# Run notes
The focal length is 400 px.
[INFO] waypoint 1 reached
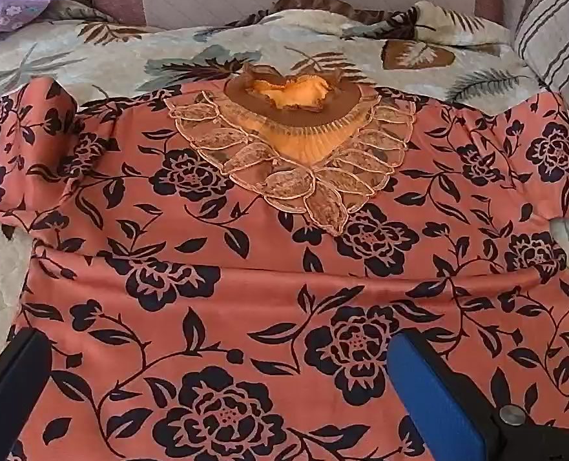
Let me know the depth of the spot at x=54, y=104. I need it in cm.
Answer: 32cm
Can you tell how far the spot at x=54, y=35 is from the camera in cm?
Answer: 50cm
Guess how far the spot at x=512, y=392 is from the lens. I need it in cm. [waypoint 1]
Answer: 24cm
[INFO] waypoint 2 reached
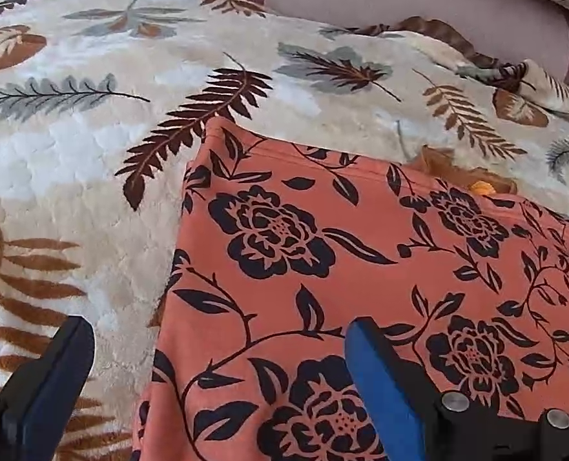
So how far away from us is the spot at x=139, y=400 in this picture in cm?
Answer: 18cm
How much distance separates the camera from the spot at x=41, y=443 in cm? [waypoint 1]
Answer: 18cm
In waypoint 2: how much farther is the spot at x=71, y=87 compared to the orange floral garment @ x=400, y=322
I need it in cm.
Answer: 8cm
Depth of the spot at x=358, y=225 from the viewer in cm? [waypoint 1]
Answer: 33cm
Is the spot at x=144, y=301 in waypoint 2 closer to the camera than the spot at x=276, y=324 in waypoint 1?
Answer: yes
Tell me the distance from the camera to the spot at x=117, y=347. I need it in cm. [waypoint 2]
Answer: 19cm
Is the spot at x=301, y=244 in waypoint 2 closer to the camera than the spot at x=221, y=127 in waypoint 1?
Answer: yes
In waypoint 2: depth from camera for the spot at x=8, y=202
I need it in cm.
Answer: 22cm
